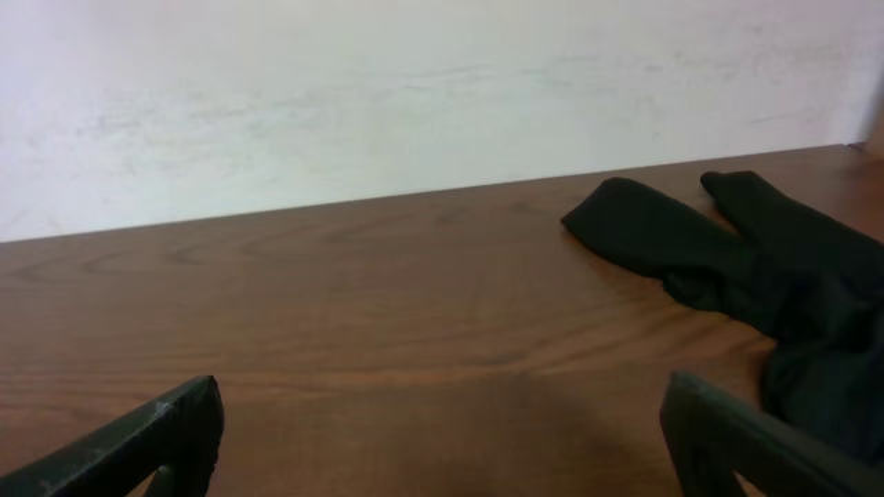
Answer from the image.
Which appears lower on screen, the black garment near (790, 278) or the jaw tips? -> In the camera image, the jaw tips appear lower than the black garment near (790, 278).
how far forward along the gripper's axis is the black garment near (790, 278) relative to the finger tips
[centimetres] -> Around 21.2 cm to go.
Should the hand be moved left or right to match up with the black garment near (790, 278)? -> Hmm, right.
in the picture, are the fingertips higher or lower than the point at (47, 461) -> The fingertips are higher in the picture.
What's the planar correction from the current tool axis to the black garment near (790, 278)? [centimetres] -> The gripper should go 25.3 cm to the right and 8.3 cm down.
